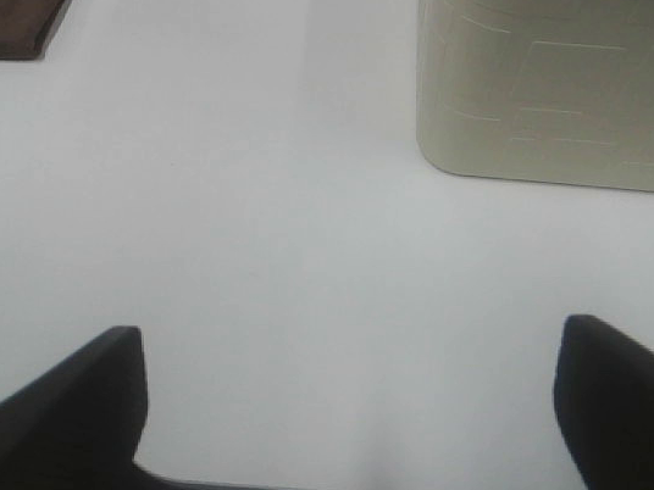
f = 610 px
The estimated depth of pixel (101, 405) from the camera is 102 millimetres.
Of pixel (336, 426) and pixel (565, 405), the one sitting further away is pixel (336, 426).
The camera depth at pixel (155, 465) is 326 millimetres.
Between pixel (404, 133) and pixel (647, 22), the one that lies farther from the camera is pixel (404, 133).
The estimated depth of pixel (260, 388) from the camera is 345 millimetres.
The distance of pixel (336, 426) from pixel (647, 22) is about 253 millimetres.
Measured in 3D, the distance from pixel (101, 405) to pixel (404, 133) is 366 millimetres.
